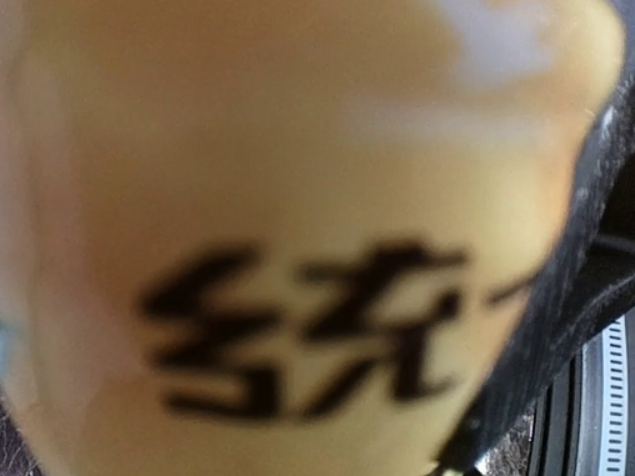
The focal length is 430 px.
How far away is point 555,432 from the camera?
38.0 cm

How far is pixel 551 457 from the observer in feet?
1.198

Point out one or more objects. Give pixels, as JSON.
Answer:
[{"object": "label", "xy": [278, 231]}]

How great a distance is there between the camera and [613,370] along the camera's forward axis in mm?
414

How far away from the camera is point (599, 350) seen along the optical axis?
430mm

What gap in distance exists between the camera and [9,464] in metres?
0.353

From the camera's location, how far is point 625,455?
1.159ft

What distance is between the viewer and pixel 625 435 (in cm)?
36.6

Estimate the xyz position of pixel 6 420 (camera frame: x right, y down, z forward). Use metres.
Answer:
(-0.363, 0.222, 0.383)

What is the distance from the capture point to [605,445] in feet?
1.192
